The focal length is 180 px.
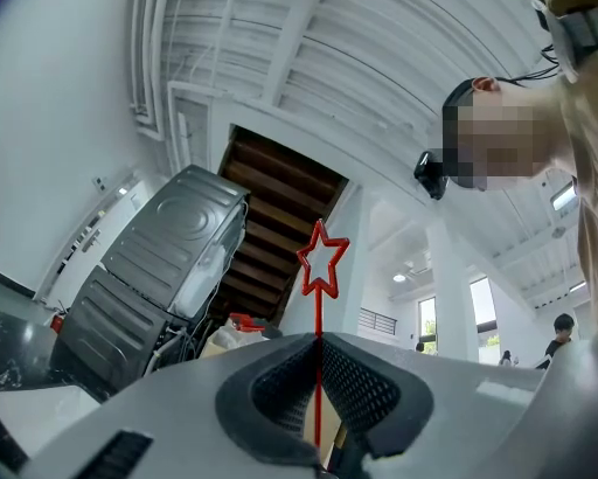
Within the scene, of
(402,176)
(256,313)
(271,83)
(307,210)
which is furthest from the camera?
(256,313)

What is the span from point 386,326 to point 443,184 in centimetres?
547.3

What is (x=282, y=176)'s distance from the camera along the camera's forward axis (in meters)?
1.820

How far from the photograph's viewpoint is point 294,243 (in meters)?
2.057

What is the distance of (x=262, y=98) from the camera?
1281mm

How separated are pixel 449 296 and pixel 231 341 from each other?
4.913 feet

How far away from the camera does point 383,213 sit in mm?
3485

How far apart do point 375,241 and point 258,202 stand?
3.349 meters

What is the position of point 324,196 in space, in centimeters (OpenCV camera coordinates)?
(26.4, -45.9, 184.4)

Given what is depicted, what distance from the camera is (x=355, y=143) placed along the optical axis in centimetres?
146.2

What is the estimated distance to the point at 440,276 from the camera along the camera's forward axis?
3.952 ft

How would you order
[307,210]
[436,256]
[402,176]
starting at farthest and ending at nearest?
[307,210] > [402,176] > [436,256]

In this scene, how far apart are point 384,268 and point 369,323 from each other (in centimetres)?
167.9

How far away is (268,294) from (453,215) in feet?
8.300

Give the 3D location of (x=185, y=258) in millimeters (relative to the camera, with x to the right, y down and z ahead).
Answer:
(-574, 93, 820)

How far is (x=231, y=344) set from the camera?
655 millimetres

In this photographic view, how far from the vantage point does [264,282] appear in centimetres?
219.2

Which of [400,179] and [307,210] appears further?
[307,210]

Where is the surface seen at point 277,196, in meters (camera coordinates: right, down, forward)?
(-0.235, -0.457, 1.873)

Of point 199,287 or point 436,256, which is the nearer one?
point 199,287

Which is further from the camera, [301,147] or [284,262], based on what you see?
[284,262]

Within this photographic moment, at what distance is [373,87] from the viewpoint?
107.7 cm

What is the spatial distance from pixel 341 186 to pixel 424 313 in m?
5.354
